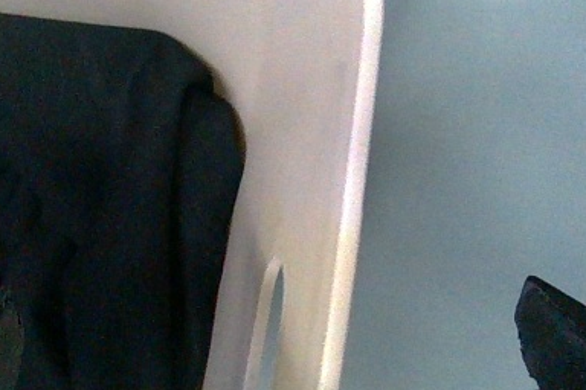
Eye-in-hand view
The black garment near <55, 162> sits 146 millimeters from the gripper's fingertips.
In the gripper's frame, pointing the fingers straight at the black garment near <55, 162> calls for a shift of 64 millimeters to the left and 45 millimeters down.
